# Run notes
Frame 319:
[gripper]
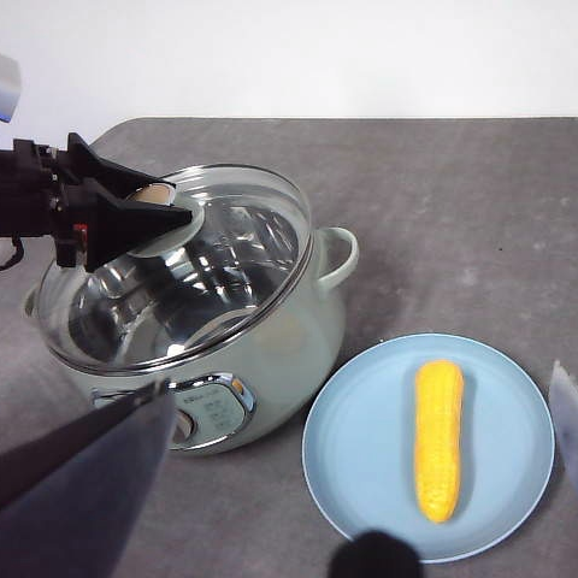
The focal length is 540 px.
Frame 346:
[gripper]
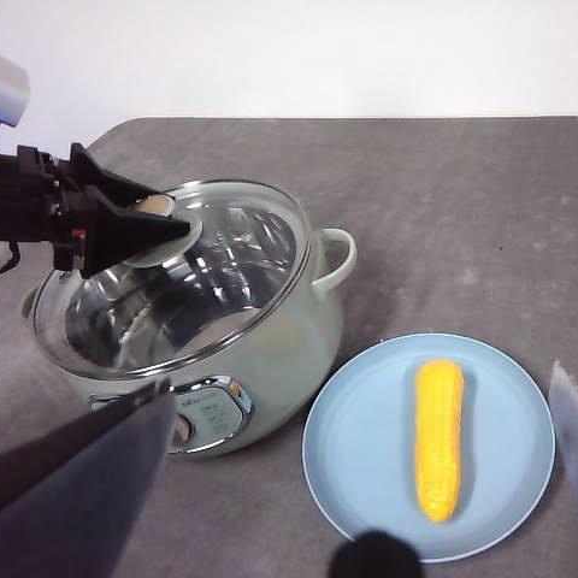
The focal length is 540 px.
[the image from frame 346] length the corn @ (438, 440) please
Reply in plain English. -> 0.129 m or so.
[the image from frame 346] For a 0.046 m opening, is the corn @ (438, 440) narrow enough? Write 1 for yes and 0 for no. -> 1
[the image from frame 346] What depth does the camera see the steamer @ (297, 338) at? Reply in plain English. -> Close to 0.436 m.
